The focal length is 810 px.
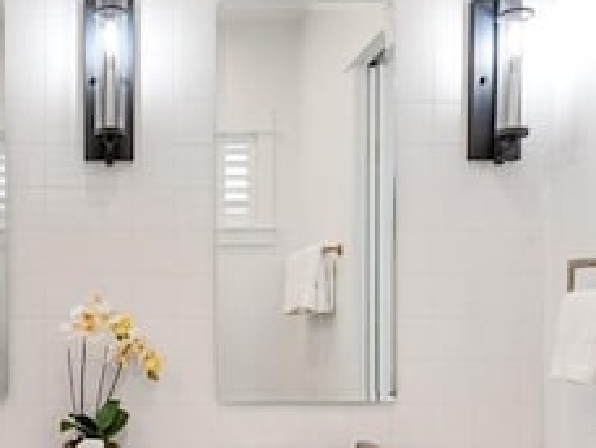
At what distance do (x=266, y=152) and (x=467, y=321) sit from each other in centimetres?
68

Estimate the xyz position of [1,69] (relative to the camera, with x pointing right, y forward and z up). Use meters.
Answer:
(-0.75, 2.01, 0.40)

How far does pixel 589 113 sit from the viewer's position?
86.9 inches

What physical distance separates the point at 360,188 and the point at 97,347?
0.79 m

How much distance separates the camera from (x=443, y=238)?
226cm

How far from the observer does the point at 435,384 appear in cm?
222

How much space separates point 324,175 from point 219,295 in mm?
406

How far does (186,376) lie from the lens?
2062 millimetres

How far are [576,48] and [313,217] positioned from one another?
0.75 metres

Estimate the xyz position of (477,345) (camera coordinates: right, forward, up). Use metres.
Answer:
(0.45, 2.26, -0.32)

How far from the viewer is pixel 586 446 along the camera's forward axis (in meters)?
2.12

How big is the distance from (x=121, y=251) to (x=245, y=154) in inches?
15.9

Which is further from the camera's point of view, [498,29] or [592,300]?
[498,29]

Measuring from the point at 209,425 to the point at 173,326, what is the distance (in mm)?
273

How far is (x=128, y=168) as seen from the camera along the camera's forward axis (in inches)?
81.8

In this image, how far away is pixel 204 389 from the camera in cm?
207

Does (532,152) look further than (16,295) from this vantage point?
Yes

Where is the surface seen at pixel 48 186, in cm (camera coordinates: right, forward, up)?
(-64, 202, 10)

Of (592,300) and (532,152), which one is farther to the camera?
(532,152)

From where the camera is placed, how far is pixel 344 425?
2.15 m

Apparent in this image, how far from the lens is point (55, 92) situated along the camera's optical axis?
2055 millimetres
